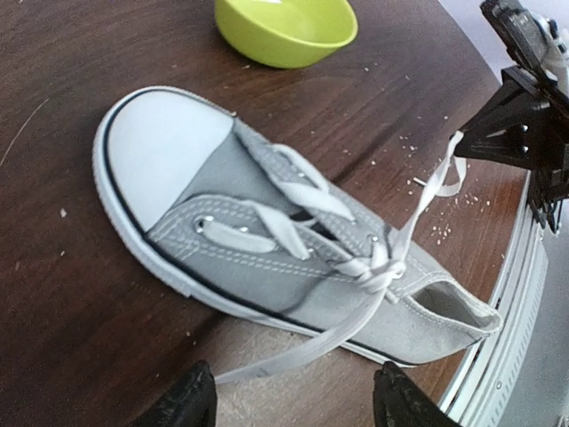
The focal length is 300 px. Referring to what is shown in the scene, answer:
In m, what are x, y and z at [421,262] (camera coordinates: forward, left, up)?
(0.146, -0.068, -0.021)

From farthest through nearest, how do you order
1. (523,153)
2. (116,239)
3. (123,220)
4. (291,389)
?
(523,153) > (291,389) > (116,239) > (123,220)

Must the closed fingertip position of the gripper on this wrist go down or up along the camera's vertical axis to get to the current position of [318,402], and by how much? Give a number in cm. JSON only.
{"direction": "down", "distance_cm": 6.0}

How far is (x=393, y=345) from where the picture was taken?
16.0 cm

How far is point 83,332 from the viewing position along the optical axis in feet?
0.391

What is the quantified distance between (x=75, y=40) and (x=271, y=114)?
158 mm

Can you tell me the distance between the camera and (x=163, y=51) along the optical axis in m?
0.174

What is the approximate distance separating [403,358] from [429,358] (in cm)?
2.1

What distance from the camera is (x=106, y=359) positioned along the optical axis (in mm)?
121

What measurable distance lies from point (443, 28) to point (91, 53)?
1.792ft

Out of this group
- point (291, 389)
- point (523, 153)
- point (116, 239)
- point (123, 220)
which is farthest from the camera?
point (523, 153)

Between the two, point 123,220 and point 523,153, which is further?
point 523,153

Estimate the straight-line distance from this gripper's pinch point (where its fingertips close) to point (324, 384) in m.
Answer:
0.093

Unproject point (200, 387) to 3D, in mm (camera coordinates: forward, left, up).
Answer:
(78, 27, -49)

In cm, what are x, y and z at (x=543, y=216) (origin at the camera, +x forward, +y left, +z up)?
(39.9, -44.2, 1.1)

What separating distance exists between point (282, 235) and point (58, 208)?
4.78 inches

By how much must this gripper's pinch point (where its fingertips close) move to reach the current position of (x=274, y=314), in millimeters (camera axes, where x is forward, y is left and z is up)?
(48, 10, 8)

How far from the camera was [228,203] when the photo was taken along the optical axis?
4.72 inches

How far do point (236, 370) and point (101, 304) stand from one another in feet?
0.258

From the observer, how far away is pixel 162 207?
0.117 metres

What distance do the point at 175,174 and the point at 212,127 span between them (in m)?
0.028

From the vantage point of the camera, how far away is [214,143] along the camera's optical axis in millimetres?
126

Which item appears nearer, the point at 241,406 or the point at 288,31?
the point at 241,406

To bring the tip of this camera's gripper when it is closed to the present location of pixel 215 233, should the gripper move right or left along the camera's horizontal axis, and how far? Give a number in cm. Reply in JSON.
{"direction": "left", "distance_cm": 3.3}

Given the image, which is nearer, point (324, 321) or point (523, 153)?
point (324, 321)

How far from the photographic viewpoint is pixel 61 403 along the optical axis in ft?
0.337

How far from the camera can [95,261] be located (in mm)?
131
